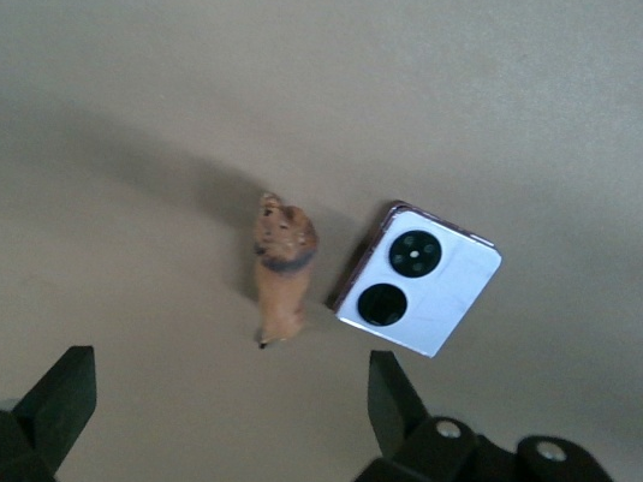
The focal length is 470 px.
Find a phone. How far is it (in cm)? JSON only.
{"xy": [417, 281], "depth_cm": 27.8}
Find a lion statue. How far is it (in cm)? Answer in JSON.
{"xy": [283, 269], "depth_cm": 23.1}
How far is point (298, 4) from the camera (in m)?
0.25
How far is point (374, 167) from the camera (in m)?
0.28
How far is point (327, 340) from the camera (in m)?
0.32
